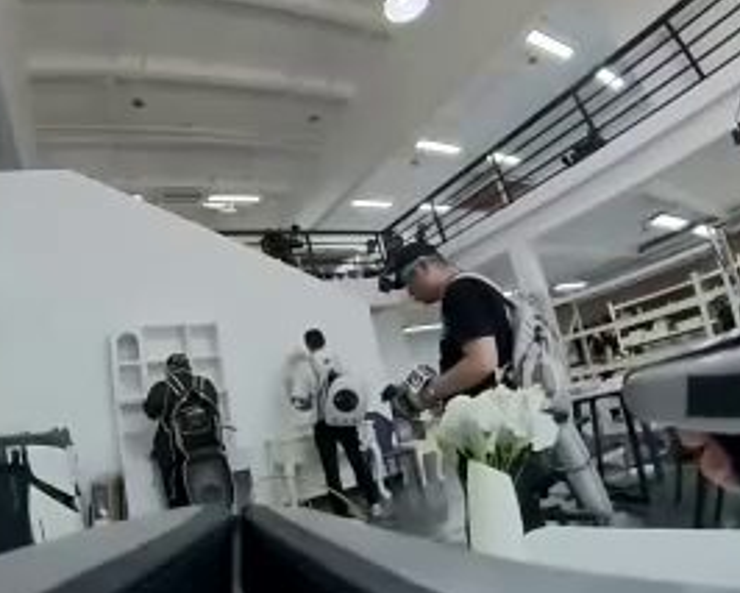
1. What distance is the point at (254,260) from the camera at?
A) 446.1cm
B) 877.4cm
A
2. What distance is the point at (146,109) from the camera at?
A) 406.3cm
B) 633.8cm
B
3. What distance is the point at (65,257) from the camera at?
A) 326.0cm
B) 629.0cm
A
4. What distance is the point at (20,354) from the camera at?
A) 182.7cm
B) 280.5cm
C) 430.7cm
B
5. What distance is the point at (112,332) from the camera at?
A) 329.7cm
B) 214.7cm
A
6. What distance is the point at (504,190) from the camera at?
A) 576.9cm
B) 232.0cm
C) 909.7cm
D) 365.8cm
A
